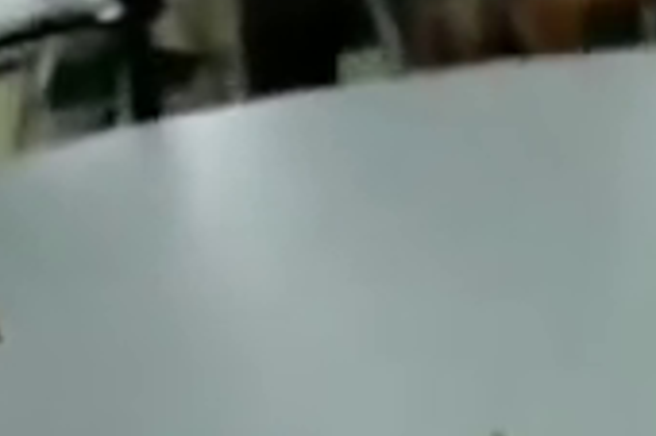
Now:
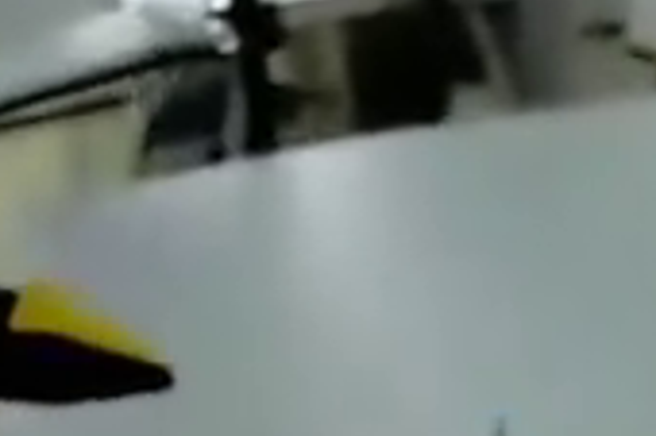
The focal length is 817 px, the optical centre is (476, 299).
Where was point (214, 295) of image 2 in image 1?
[82, 269]
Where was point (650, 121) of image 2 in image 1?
[539, 87]
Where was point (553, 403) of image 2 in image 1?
[409, 375]
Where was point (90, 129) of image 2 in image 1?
out of view
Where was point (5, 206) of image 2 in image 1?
out of view
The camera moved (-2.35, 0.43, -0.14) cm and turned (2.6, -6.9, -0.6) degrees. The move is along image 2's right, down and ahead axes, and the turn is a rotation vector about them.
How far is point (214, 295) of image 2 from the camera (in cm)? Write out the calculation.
Same point in image 1: (82, 269)
Lens distortion: too large to triangulate
Depth by eye ≈ 51.4 cm
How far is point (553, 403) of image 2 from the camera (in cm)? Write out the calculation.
Same point in image 1: (409, 375)
Lens distortion: small
With the camera's turn undone = (409, 375) rotated by (-2.6, 6.9, 0.6) degrees = (506, 412)
Parallax in x = 506 - 553 = -47 px
Pixels from centre = 506 - 476 = 30 px
Depth = (focal length * move right - pixels from centre * move ahead) / parallax = (817 * (-2.35) - 30 * (-0.14)) / (-47) = (-1919.95 - (-4.2)) / (-47) = -1915.75 / (-47) = 40.8 cm
